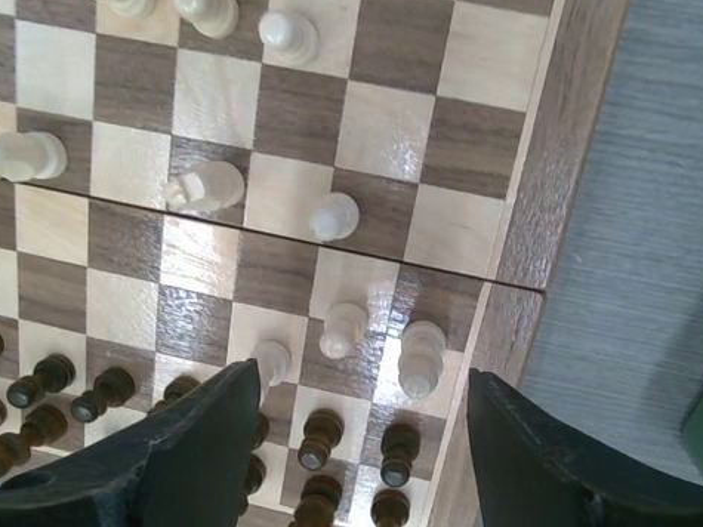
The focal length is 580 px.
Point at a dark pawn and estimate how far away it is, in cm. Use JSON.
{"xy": [54, 373], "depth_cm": 23.6}
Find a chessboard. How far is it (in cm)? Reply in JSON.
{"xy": [422, 107], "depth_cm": 19.5}
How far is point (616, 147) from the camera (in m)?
0.215
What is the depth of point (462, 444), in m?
0.232
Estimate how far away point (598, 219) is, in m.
0.223
